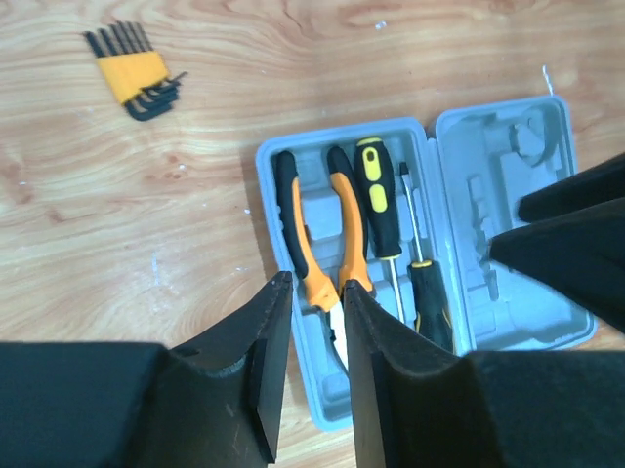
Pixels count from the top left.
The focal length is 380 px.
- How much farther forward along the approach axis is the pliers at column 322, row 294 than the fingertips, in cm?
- About 4.9 centimetres.
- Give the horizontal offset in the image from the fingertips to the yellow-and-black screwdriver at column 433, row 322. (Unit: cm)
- 8.2 centimetres right.
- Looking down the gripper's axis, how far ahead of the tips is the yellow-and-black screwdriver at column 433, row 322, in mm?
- About 49 millimetres.
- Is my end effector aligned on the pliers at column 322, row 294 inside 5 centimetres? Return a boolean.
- False
